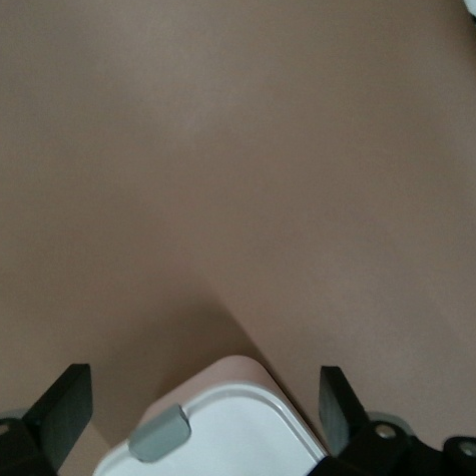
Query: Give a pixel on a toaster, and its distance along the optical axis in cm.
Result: toaster not found
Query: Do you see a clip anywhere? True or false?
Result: true
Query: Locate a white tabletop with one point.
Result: no white tabletop visible
